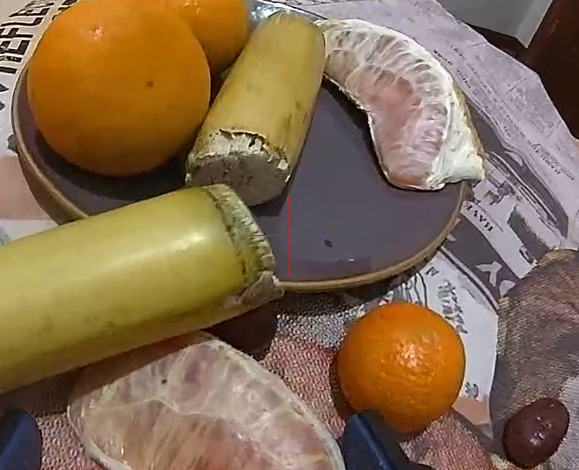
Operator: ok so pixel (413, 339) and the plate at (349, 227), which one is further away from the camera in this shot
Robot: The plate at (349, 227) is further.
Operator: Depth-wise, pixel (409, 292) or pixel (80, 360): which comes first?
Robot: Going with pixel (80, 360).
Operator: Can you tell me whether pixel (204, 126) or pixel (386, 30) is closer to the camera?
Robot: Pixel (204, 126) is closest.
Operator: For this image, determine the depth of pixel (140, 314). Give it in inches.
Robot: I'd say 3.8 inches.
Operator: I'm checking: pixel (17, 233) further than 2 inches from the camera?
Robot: Yes.
